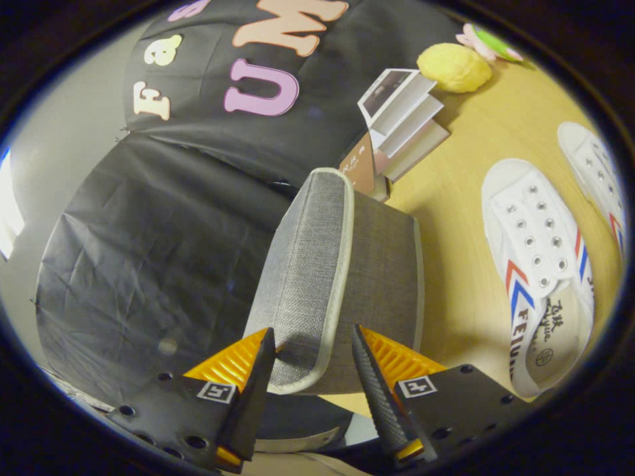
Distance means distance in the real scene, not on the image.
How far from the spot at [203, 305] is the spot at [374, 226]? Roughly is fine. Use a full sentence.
The distance separating the spot at [374, 226] and the spot at [203, 305] is roughly 80cm.
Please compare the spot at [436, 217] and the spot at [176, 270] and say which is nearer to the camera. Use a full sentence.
Between the spot at [436, 217] and the spot at [176, 270], the one more in the foreground is the spot at [436, 217].
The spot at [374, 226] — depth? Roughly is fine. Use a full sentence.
The spot at [374, 226] lies at roughly 24cm from the camera.
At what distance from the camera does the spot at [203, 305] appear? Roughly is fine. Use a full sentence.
The distance from the camera to the spot at [203, 305] is 75cm.
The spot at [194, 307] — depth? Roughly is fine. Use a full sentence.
Looking through the camera, the spot at [194, 307] is about 73cm away.
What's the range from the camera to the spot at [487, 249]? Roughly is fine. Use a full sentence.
From where the picture was taken, the spot at [487, 249] is about 18cm away.
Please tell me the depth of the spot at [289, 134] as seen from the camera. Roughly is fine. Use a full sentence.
The picture puts the spot at [289, 134] at a depth of 82cm.
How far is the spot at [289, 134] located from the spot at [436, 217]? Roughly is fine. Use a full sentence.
Taking depth into account, the spot at [289, 134] and the spot at [436, 217] are 78cm apart.
